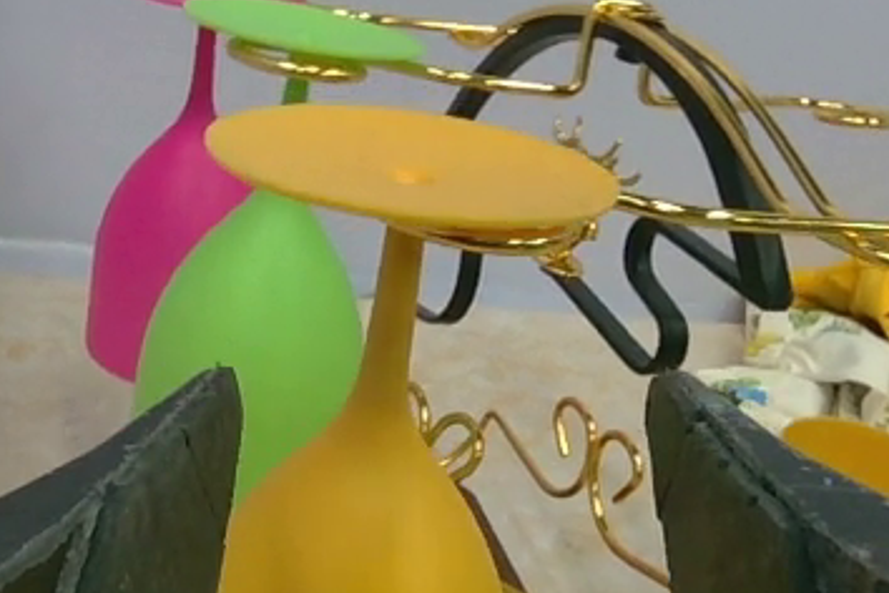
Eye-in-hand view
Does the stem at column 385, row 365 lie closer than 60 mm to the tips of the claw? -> Yes.
